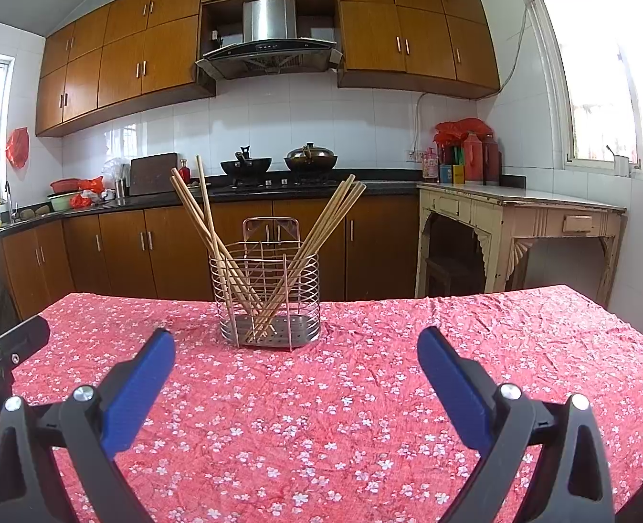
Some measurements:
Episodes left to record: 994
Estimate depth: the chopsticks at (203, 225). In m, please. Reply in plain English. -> The camera is 0.386 m from the chopsticks at (203, 225).
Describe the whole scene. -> A kitchen is seen from behind two dark grippers with blue pads, facing a table covered in a red floral cloth. A wire holder full of long wooden sticks stands on the table. Behind it are brown cabinets, a dark counter with a stove and range hood, and an old wooden table by a window.
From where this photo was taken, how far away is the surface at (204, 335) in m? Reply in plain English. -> Maybe 0.420 m.
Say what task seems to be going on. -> Handling chopsticks and their wire holder
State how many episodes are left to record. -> 994 episodes
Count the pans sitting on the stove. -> There are two pans on the stove.
